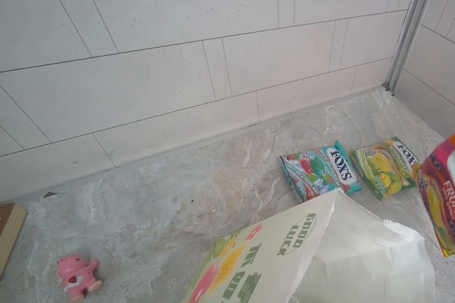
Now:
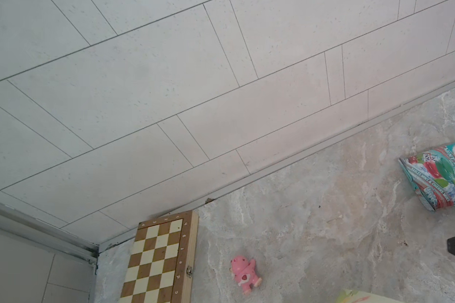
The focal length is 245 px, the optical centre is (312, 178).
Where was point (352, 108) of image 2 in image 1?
[241, 107]
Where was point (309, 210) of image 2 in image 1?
[179, 205]
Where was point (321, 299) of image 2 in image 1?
[176, 298]
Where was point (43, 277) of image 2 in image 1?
out of view
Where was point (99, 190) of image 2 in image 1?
out of view
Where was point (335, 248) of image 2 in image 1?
[201, 243]
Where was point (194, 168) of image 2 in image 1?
[26, 152]
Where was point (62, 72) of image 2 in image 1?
out of view
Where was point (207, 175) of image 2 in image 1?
[48, 163]
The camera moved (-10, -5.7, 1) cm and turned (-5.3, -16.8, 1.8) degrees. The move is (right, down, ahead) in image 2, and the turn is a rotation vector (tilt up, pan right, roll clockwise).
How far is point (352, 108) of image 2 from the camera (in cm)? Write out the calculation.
Match in image 1: (241, 107)
Lens distortion: small
With the camera's turn undone = (241, 107) rotated by (5.3, 16.8, -1.8) degrees = (311, 86)
Shift in x = 311 - 352 = -41 px
Pixels from centre = 311 - 312 = -1 px
Depth = (focal length × move right - pixels from centre × move ahead) / shift = (245 × (-10) - (-1) × 1) / (-41) = (-2450 - (-1)) / (-41) = -2449 / (-41) = 59.7 cm
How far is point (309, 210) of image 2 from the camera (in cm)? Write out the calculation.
Match in image 1: (179, 205)
Lens distortion: small
With the camera's turn undone = (179, 205) rotated by (5.3, 16.8, -1.8) degrees = (262, 183)
Shift in x = 262 - 309 = -47 px
Pixels from centre = 262 - 312 = -50 px
Depth = (focal length × move right - pixels from centre × move ahead) / shift = (245 × (-10) - (-50) × 1) / (-47) = (-2450 - (-50)) / (-47) = -2400 / (-47) = 51.1 cm
